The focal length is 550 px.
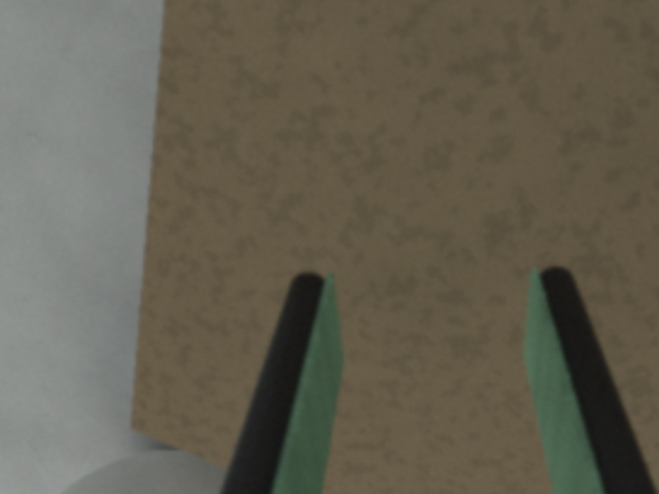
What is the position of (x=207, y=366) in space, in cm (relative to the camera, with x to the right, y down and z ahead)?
(-3.2, 3.2, 16.6)

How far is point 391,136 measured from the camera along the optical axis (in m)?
0.106

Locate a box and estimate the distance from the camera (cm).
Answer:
(616,98), 8.6 cm

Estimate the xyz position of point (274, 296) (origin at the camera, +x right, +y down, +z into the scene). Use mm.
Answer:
(-12, 11, 142)

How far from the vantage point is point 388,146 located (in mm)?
108

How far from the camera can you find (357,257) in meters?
0.126

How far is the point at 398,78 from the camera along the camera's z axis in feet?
0.324

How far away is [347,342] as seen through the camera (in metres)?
0.143

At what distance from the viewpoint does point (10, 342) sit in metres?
0.258

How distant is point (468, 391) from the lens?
13.8 cm

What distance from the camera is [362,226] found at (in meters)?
0.121
